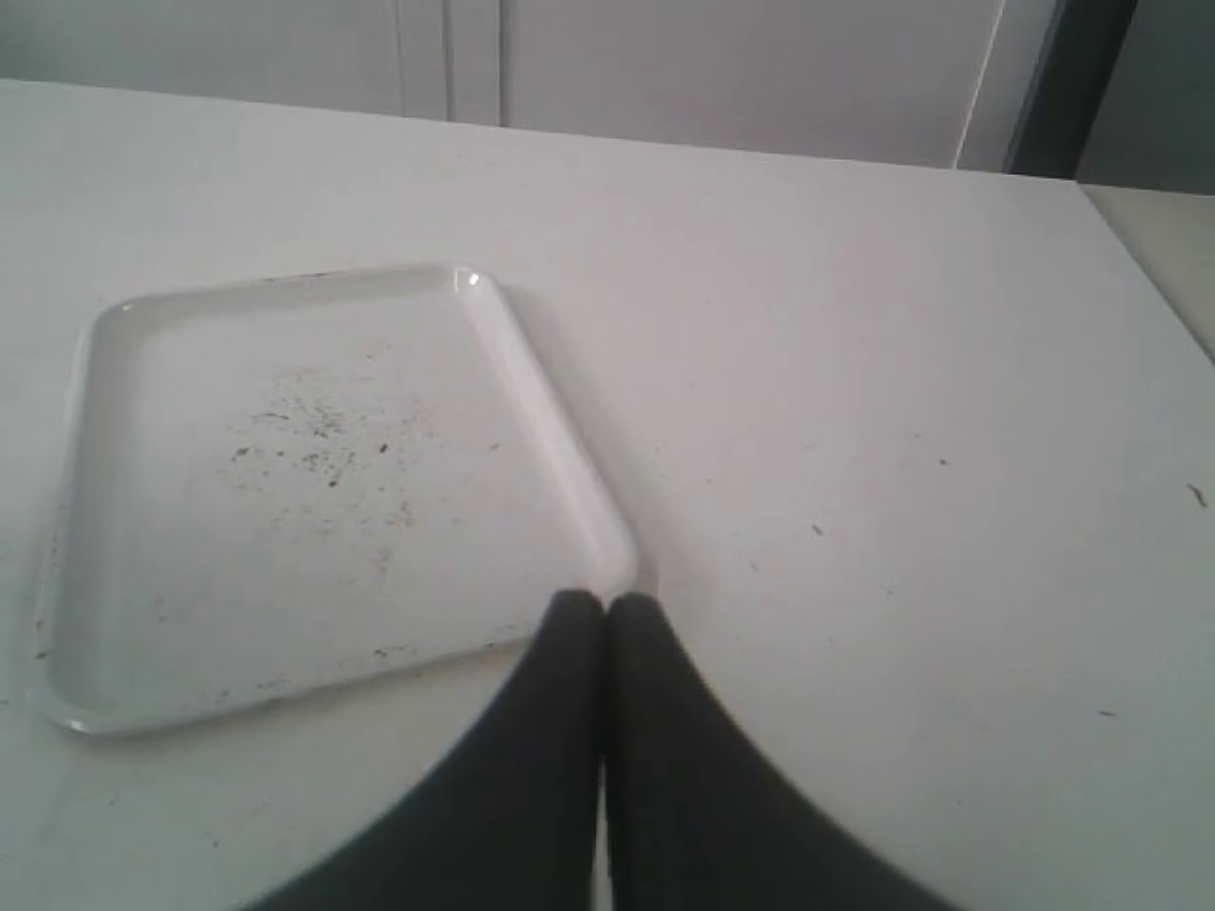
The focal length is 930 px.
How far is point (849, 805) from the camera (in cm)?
27.6
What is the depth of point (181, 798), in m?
0.271
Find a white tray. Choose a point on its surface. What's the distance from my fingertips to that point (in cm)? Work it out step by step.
Where the fingertips would meet: pixel (600, 662), depth ≈ 12.0 cm
White tray: pixel (331, 484), depth ≈ 37.7 cm
Ahead = object depth - fingertip depth = 37.7 - 12.0 = 25.7 cm
Right of the fingertips ≈ -11.0 cm
Down from the fingertips ≈ -0.3 cm
Straight-line distance = √(ahead² + right² + down²) = √(25.7² + (-11.0)² + (-0.3)²) = 28.0 cm
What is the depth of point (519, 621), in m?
0.324
